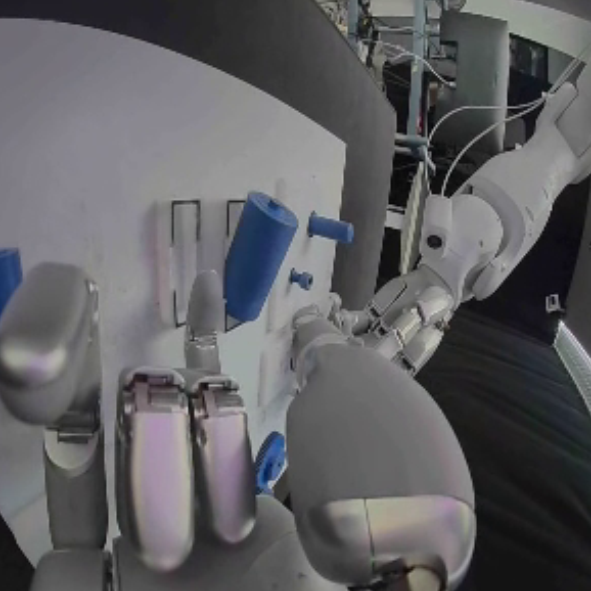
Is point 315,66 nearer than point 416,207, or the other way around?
point 315,66

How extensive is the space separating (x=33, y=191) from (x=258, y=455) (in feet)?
0.94

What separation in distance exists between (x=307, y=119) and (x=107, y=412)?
0.844 ft

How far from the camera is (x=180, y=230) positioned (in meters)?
0.14

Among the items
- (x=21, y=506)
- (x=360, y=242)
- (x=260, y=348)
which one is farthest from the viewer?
(x=360, y=242)

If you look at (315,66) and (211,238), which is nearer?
(211,238)

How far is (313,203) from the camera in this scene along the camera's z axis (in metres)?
0.28

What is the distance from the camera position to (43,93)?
2.74 inches

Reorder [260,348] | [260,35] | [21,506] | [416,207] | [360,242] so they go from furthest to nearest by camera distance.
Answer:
1. [416,207]
2. [360,242]
3. [260,348]
4. [260,35]
5. [21,506]

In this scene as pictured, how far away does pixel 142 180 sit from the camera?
0.391 ft

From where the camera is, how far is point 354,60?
33.7cm

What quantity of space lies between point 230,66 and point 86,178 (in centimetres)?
11.2

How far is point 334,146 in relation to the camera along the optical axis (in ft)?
1.03

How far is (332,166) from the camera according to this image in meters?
0.32

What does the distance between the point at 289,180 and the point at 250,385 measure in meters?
0.15

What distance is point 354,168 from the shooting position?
1.308ft

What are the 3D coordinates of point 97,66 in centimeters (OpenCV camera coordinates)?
(-8.2, -8.6, 8.7)

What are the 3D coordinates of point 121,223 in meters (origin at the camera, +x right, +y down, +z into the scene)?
(-0.082, -0.030, 0.113)

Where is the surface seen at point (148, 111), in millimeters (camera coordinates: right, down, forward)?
(-70, -77, 115)

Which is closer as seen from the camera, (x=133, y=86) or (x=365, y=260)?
(x=133, y=86)

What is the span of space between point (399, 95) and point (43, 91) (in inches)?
82.57

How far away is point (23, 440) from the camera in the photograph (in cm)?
7.5

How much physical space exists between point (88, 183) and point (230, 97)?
0.10 metres
